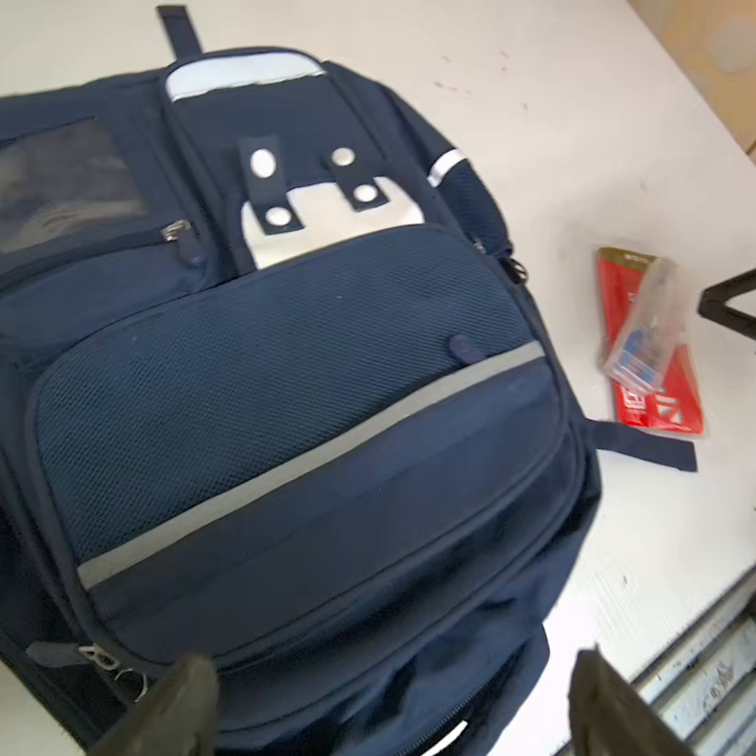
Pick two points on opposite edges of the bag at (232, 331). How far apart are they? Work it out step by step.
Real size ≈ 40.9 cm
Endpoints: (58, 719), (350, 72)
Size in pixels = √((350 − 58)² + (719 − 72)²) = 710 px
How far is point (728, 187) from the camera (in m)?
0.50
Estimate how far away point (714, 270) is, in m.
0.46
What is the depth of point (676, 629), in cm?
33.1
